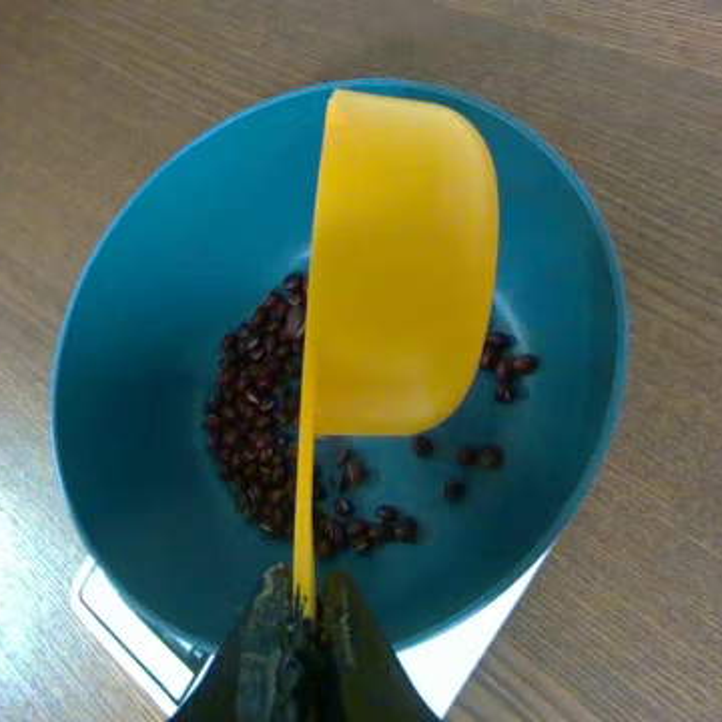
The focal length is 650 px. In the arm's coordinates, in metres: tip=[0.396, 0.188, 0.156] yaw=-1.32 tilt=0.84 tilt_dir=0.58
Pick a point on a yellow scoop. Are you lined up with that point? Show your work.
Yellow scoop: at (408, 193)
Where the gripper would land if lowered vertically: (423, 599)
Offset right in the image ≈ 0.017 m (as if seen from straight overhead; perspective puts the point's pixel left of the landing spot)
Offset up in the image ≈ 0.065 m
Image right, in the arm's axes = (cos(yaw), sin(yaw)) = (cos(-1.32), sin(-1.32)) = (0.248, -0.969)
Image up, in the arm's axes = (-sin(yaw), cos(yaw)) = (0.969, 0.248)
Move = offset right × image right + offset up × image up = 0.017 × (0.248, -0.969) + 0.065 × (0.969, 0.248) = (0.067, 0.000) m
New position = tip + move = (0.396, 0.188) + (0.067, 0.000) = (0.463, 0.188) m
Distance to move = √(0.067² + 0.000²) = 0.067 m
Lined up (within 0.02 m)? 0.067 ≥ 0.02, so no
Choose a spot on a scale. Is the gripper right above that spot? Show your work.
Scale: at (167, 664)
Where the gripper would land if lowered vertically: (423, 599)
Offset right in the image ≈ -0.115 m
Offset up in the image ≈ -0.025 m
Image right, in the arm's axes = (cos(yaw), sin(yaw)) = (cos(-1.32), sin(-1.32)) = (0.248, -0.969)
Image up, in the arm's axes = (-sin(yaw), cos(yaw)) = (0.969, 0.248)
Move = offset right × image right + offset up × image up = -0.115 × (0.248, -0.969) + (-0.025) × (0.969, 0.248) = (-0.053, 0.105) m
New position = tip + move = (0.396, 0.188) + (-0.053, 0.105) = (0.343, 0.293) m
Distance to move = √((-0.053)² + 0.105²) = 0.118 m
Lined up (within 0.02 m)? 0.118 ≥ 0.02, so no
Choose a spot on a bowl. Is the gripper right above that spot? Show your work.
Bowl: at (203, 243)
Where the gripper would land if lowered vertically: (423, 599)
Offset right in the image ≈ -0.077 m
Offset up in the image ≈ 0.122 m
Image right, in the arm's axes = (cos(yaw), sin(yaw)) = (cos(-1.32), sin(-1.32)) = (0.248, -0.969)
Image up, in the arm's axes = (-sin(yaw), cos(yaw)) = (0.969, 0.248)
Move = offset right × image right + offset up × image up = -0.077 × (0.248, -0.969) + 0.122 × (0.969, 0.248) = (0.099, 0.105) m
New position = tip + move = (0.396, 0.188) + (0.099, 0.105) = (0.495, 0.293) m
Distance to move = √(0.099² + 0.105²) = 0.144 m
Lined up (within 0.02 m)? 0.144 ≥ 0.02, so no
